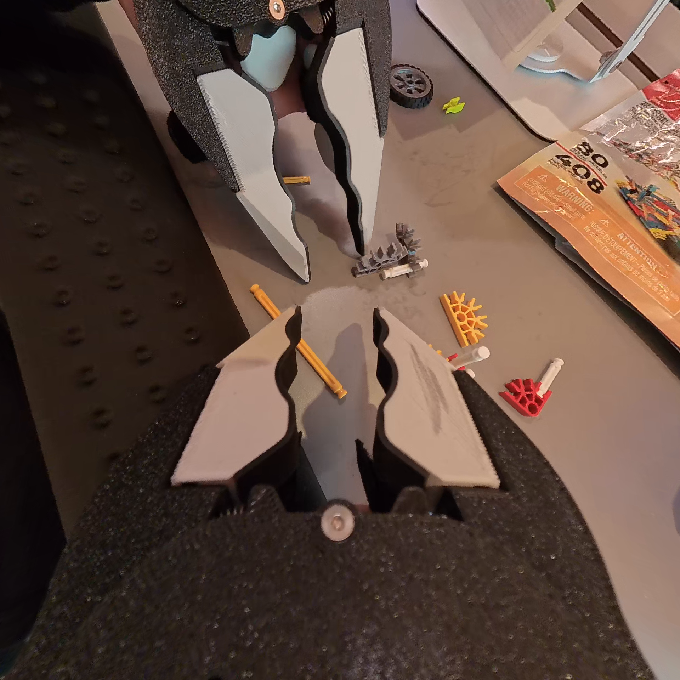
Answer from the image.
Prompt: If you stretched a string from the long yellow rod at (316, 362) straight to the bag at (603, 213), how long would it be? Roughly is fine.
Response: 251 millimetres.

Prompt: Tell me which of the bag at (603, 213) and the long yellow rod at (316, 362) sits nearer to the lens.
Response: The long yellow rod.

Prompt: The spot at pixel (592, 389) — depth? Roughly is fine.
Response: 193 millimetres.

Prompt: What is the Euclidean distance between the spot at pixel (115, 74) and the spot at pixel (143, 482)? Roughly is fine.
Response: 271 millimetres.

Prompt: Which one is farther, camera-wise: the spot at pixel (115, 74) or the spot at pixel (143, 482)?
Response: The spot at pixel (115, 74).

